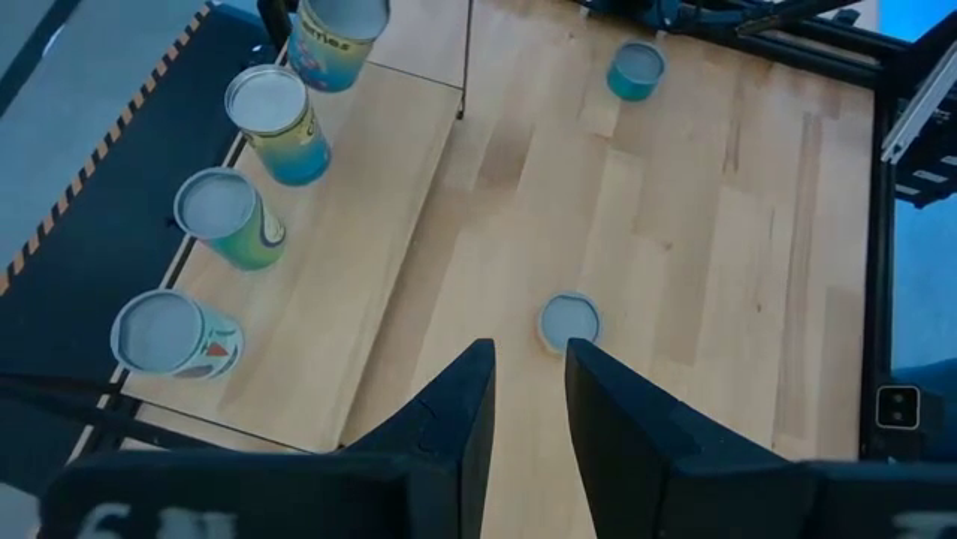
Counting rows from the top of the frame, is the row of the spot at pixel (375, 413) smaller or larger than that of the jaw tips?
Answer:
larger
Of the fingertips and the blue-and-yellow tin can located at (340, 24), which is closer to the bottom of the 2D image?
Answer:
the fingertips
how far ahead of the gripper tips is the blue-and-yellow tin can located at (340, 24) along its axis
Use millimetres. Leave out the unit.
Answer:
326
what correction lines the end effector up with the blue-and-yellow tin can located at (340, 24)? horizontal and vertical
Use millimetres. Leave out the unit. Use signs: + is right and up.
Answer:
-124, 111
